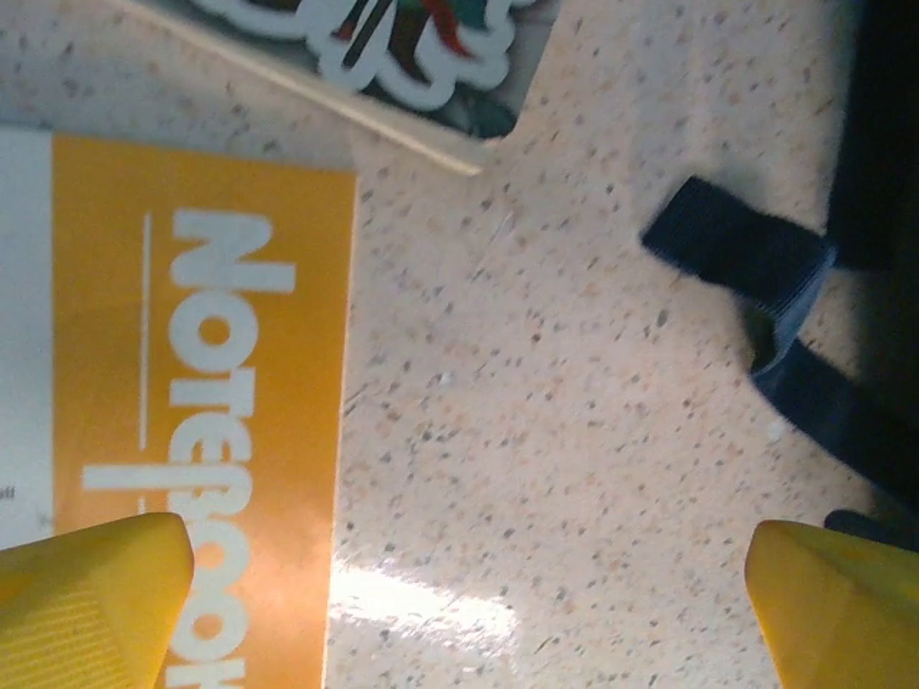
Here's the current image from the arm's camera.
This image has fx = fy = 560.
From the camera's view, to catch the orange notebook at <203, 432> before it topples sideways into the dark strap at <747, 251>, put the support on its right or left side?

right

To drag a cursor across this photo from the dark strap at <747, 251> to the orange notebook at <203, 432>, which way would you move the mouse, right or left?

left

